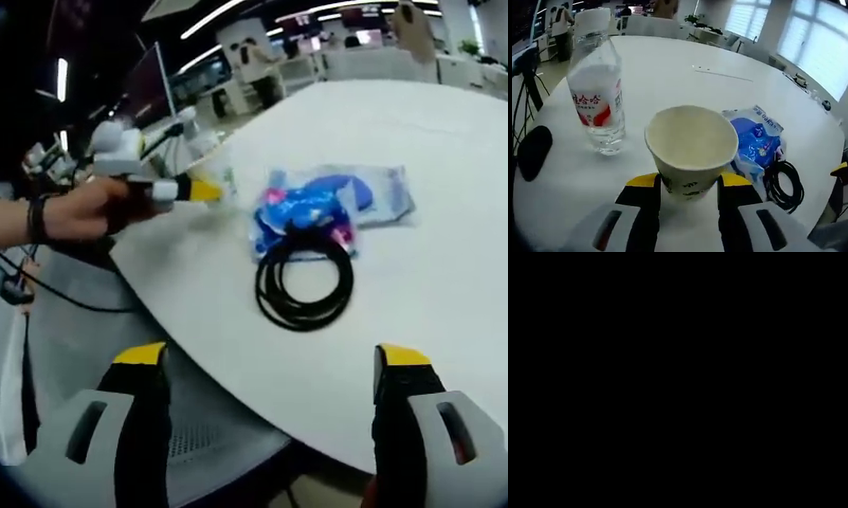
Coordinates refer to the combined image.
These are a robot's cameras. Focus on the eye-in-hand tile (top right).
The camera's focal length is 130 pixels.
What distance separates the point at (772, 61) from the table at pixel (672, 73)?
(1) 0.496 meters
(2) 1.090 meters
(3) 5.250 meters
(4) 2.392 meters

4

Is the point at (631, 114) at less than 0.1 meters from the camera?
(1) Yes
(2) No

2

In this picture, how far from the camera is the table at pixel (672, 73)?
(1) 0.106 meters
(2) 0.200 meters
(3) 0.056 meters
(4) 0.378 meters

4

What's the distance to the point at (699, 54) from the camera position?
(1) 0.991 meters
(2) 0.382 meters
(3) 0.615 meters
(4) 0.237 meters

3

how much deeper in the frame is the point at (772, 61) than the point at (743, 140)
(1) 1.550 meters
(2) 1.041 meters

1

